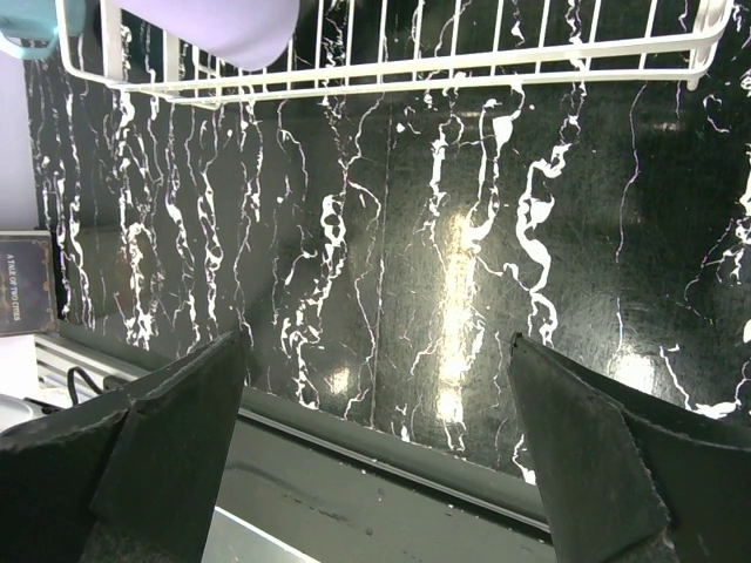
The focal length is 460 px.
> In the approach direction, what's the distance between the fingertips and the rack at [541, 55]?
127 millimetres along the approach axis.
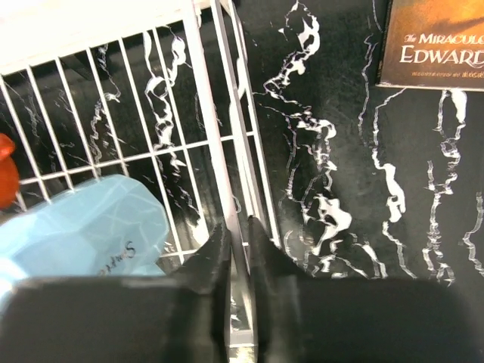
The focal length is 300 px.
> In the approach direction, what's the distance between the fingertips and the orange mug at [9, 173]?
81 millimetres along the approach axis.
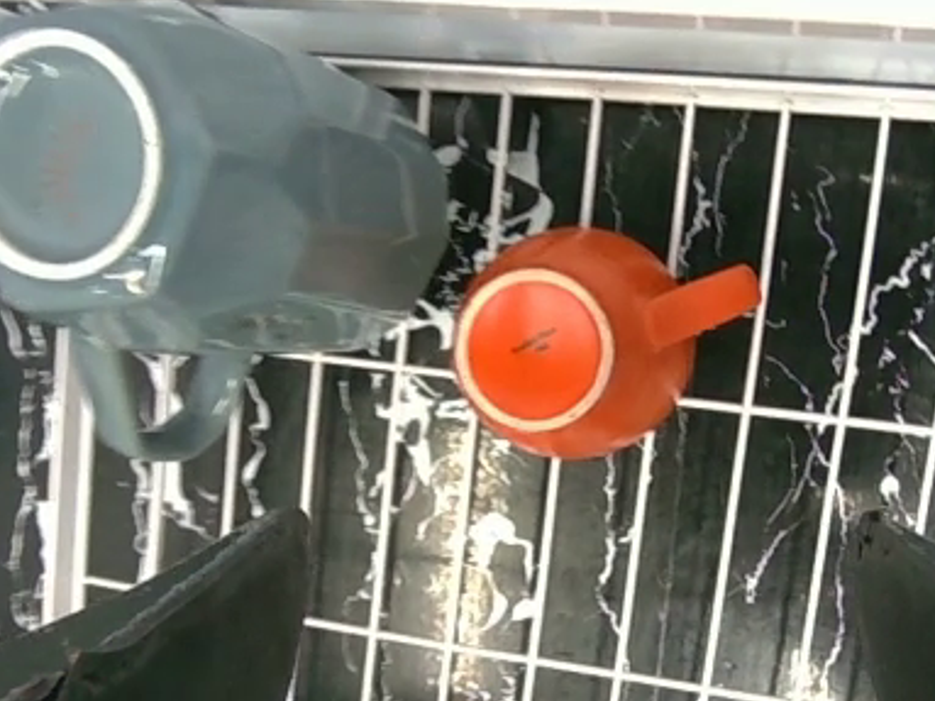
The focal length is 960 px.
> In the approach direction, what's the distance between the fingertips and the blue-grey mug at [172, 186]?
66 millimetres along the approach axis.
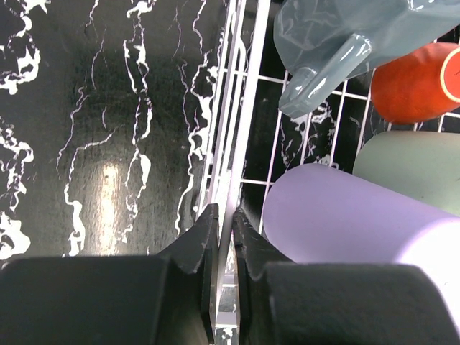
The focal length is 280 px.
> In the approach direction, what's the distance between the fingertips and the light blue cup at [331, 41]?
88 millimetres along the approach axis.
